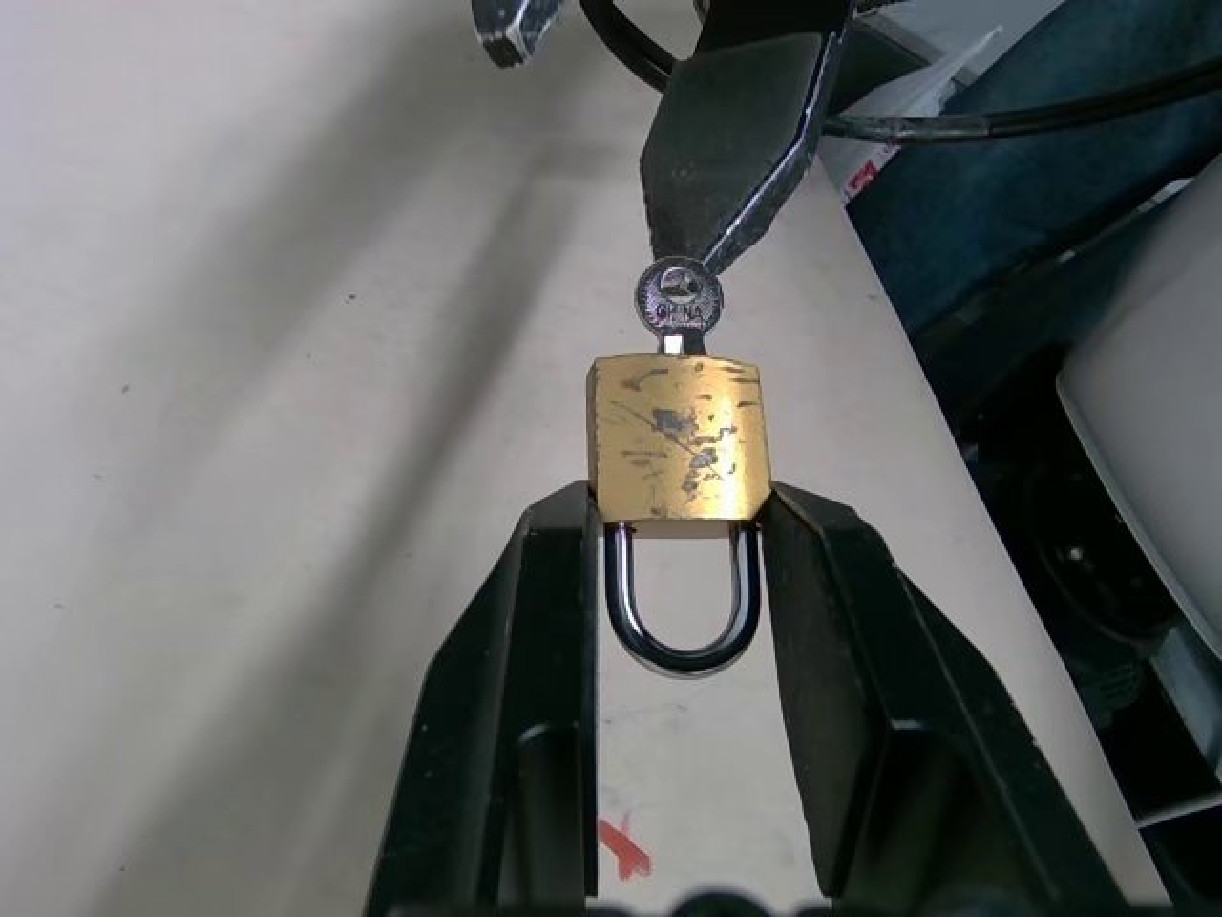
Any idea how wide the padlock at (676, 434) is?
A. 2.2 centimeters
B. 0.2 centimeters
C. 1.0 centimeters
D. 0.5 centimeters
A
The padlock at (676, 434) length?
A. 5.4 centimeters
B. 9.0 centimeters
A
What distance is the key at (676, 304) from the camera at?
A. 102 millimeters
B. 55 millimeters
A
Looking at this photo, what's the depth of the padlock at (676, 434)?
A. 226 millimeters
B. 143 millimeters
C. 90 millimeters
C
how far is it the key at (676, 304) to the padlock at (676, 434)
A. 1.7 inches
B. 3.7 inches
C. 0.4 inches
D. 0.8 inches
D
